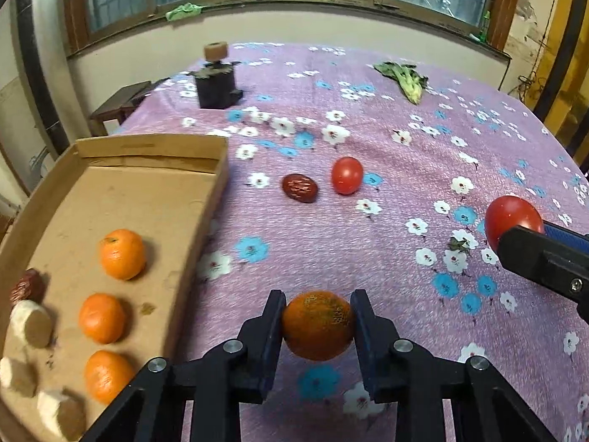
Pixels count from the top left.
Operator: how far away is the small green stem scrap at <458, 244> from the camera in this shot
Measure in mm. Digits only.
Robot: 198
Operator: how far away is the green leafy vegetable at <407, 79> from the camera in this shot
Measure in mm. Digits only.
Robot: 384
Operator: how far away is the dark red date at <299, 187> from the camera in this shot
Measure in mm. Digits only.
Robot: 203
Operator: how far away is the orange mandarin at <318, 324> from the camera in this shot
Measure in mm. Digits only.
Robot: 99
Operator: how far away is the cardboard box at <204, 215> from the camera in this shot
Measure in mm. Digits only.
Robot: 162
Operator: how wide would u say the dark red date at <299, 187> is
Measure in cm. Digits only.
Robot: 2.1
